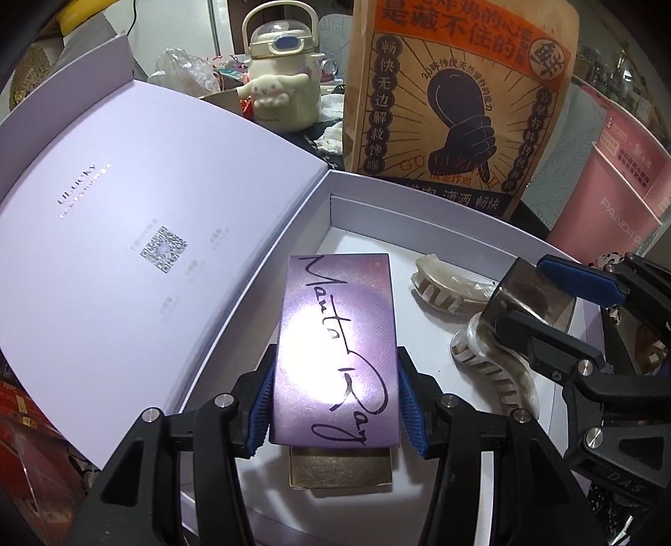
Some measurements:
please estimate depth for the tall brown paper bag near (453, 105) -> 11.9 cm
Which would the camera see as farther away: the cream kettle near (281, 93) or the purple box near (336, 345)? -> The cream kettle
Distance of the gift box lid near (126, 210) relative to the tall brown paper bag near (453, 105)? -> 19.7 cm
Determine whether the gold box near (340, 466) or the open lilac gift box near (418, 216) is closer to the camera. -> The gold box
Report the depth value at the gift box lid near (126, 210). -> 9.8 cm
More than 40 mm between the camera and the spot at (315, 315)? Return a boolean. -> True
